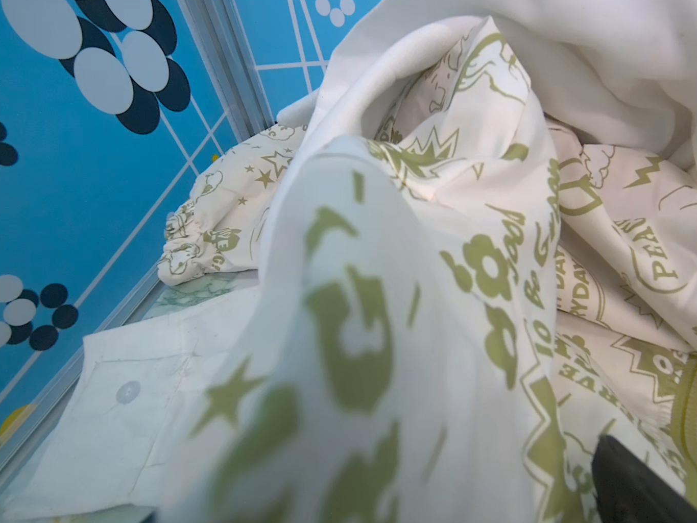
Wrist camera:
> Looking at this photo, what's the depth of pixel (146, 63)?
14.4 inches
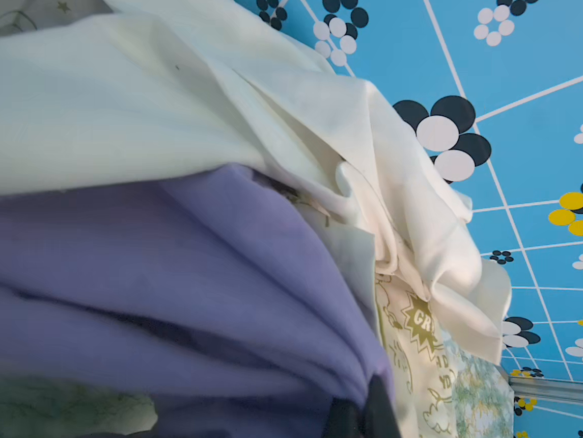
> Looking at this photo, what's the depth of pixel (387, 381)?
3.6 inches
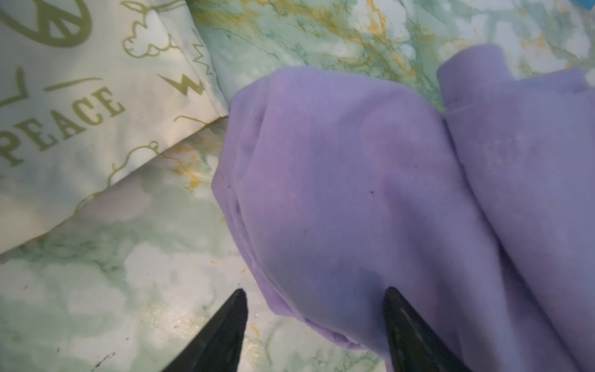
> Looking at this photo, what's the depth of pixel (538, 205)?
2.9 inches
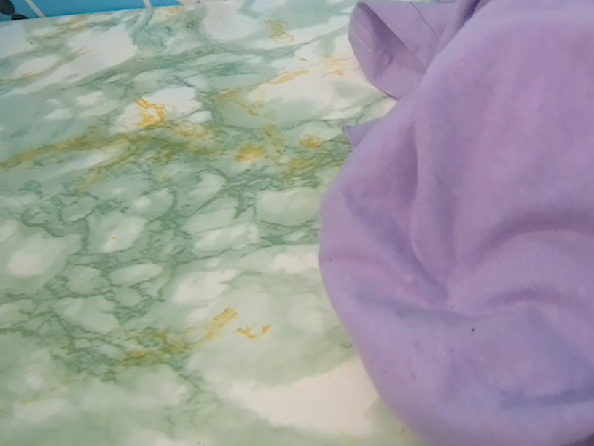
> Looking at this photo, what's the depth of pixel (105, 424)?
8.5 inches
